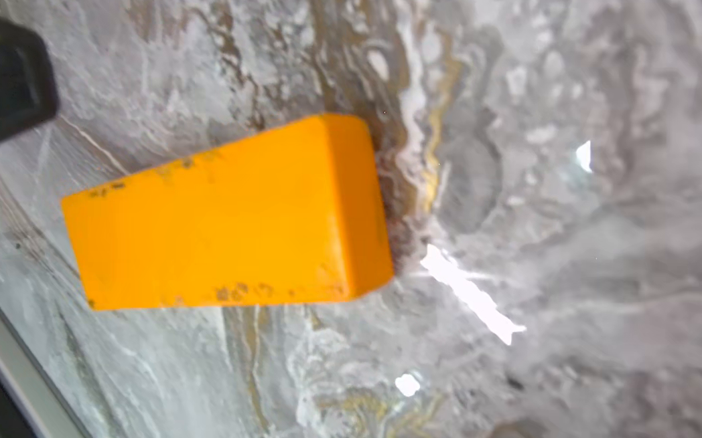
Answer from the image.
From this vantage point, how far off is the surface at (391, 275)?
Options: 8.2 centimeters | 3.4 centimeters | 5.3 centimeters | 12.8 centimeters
8.2 centimeters
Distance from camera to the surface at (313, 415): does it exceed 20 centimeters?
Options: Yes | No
No
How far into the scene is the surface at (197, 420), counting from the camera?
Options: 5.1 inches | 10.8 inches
5.1 inches
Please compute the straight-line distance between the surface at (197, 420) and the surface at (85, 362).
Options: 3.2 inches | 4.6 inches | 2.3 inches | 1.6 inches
2.3 inches
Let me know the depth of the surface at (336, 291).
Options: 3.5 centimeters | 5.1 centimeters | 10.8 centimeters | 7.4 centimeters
7.4 centimeters
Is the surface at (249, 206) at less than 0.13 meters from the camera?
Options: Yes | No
Yes
